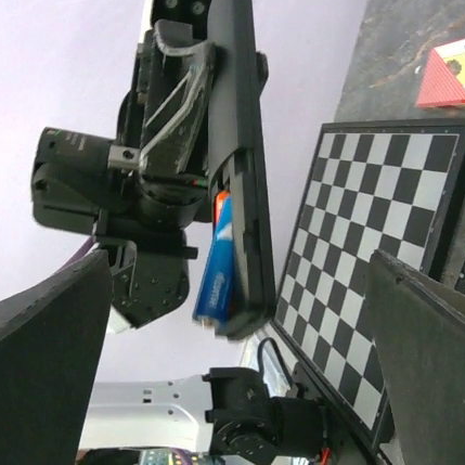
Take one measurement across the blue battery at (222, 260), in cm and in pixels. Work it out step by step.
True size ≈ 3.3 cm
Edge pixels: (208, 327), (231, 223)
Apparent size = √((231 − 208)² + (327 − 223)²) = 107 px
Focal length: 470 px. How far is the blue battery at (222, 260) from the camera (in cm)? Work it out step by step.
Depth = focal length × true size ÷ apparent size = 470 × 3.3 ÷ 107 = 14.5 cm
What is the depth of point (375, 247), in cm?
49.6
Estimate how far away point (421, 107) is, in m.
0.51
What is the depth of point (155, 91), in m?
0.26
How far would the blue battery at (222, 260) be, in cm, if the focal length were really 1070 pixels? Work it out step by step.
Depth = focal length × true size ÷ apparent size = 1070 × 3.3 ÷ 107 = 33.0 cm
